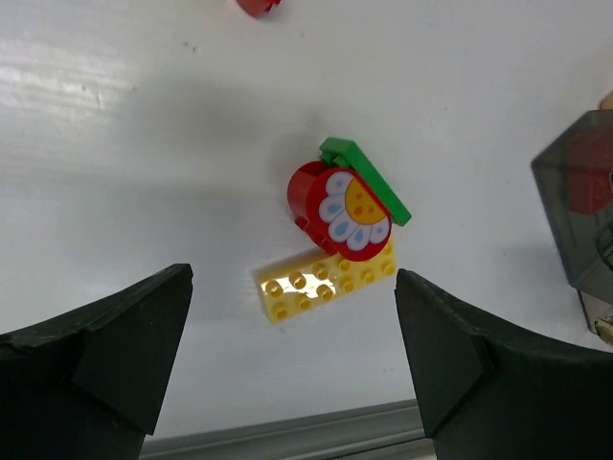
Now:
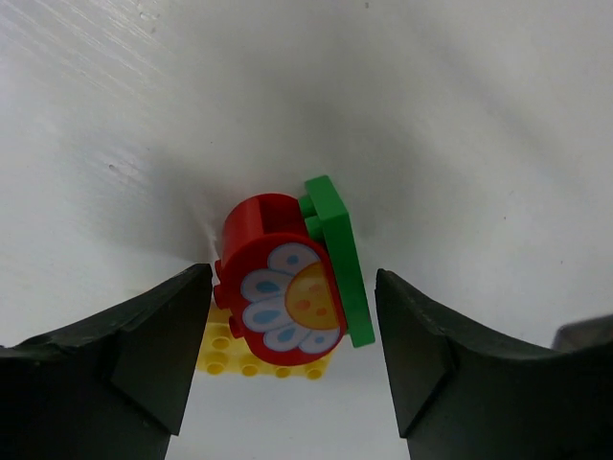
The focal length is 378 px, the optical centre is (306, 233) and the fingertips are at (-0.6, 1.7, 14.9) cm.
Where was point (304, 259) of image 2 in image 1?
[345, 180]
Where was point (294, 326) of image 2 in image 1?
[360, 227]
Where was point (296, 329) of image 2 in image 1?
[362, 228]
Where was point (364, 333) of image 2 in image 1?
[402, 214]
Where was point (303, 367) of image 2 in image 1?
[379, 259]
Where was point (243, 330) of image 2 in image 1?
[334, 244]
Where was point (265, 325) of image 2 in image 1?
[344, 234]
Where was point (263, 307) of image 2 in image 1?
[338, 222]
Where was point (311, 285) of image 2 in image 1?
[356, 194]
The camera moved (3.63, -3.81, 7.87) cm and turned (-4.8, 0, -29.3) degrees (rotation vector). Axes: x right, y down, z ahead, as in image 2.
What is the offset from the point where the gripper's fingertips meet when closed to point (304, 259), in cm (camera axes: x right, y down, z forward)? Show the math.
In image 1: (345, 180)
Lens distortion: small
With the camera's turn undone = (345, 180) rotated by (4.8, 0, 29.3) degrees = (375, 175)
Shift in y = 175 - 259 = -84 px
Pixels from centre = 175 - 233 = -58 px
Depth = (focal length * move down - pixels from centre * move ahead) / shift = (378 * (-3.81) - (-58) * 7.87) / (-84) = (-1440.18 - (-456.46)) / (-84) = -983.72 / (-84) = 11.7 cm
Right of the camera = (x - centre x) * depth / focal length = (304 - 306) * 11.7 / 378 = -0.1 cm
Down from the camera = (y - centre y) * depth / focal length = (259 - 233) * 11.7 / 378 = 0.8 cm
Offset = (right, down, depth) - fingertips = (-0.1, 0.8, 11.7) - (-0.6, 1.7, 14.9) = (0.5, -0.9, -3.2) cm
Between the fingers? no
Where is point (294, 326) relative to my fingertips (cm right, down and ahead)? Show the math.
In image 1: (360, 227)
Lens distortion: small
With the camera's turn undone = (360, 227) rotated by (4.8, 0, 29.3) degrees = (364, 224)
Shift in y = 224 - 326 = -102 px
Pixels from centre = 224 - 233 = -9 px
Depth = (focal length * move down - pixels from centre * move ahead) / shift = (378 * (-3.81) - (-9) * 7.87) / (-102) = (-1440.18 - (-70.83)) / (-102) = -1369.35 / (-102) = 13.4 cm
Right of the camera = (x - centre x) * depth / focal length = (294 - 306) * 13.4 / 378 = -0.4 cm
Down from the camera = (y - centre y) * depth / focal length = (326 - 233) * 13.4 / 378 = 3.3 cm
Offset = (right, down, depth) - fingertips = (-0.4, 3.3, 13.4) - (-0.6, 1.7, 14.9) = (0.2, 1.6, -1.5) cm
Between the fingers? yes
